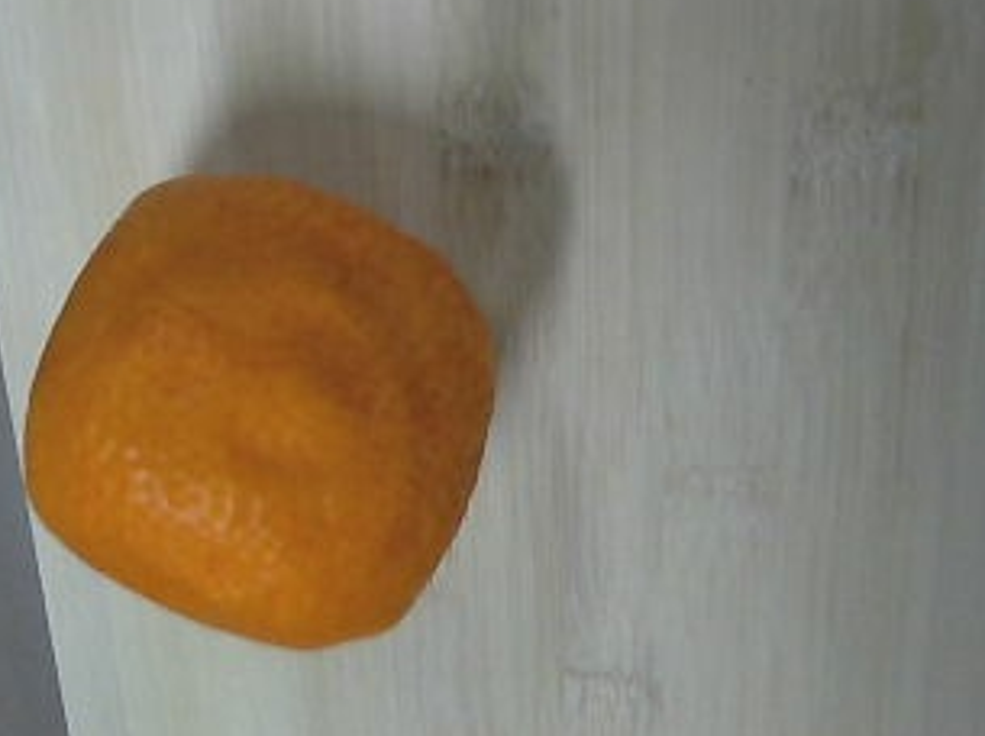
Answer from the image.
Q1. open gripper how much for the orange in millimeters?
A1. 67 mm

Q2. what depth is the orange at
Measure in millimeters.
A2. 211 mm

